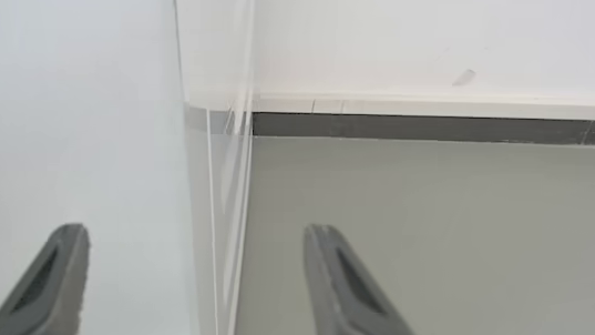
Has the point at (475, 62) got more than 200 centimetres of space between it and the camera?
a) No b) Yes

a

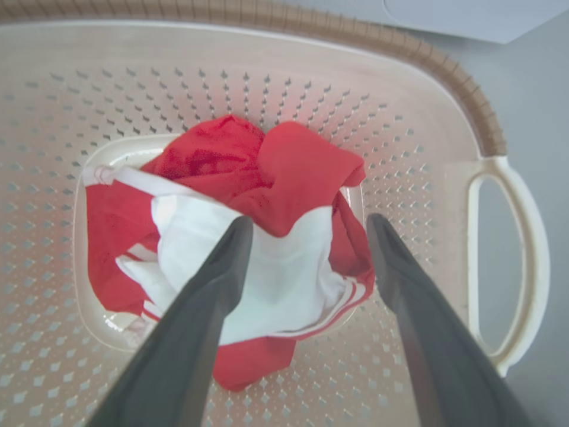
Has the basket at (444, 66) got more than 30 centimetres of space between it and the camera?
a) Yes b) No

b

